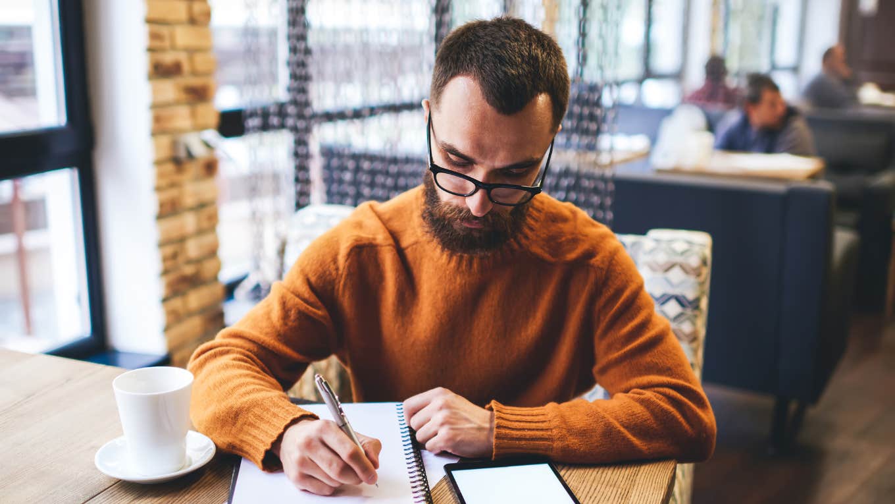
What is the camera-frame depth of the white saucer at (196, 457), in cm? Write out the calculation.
Opposite edges: (94, 463), (215, 453)
Actual size parallel to the image plane ≈ 15.5 cm
Size in pixels = sqrt((215 - 94)^2 + (463 - 453)^2) = 121 px
Focal length ≈ 790 px
Depth = focal length * actual size / size in pixels = 790 * 15.5 / 121 = 101.2 cm
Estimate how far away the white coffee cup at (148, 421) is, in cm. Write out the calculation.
Opposite edges: (153, 366), (153, 475)
Actual size parallel to the image plane ≈ 13.2 cm
Size in pixels = 475 - 366 = 109 px
Depth = focal length * actual size / size in pixels = 790 * 13.2 / 109 = 95.7 cm
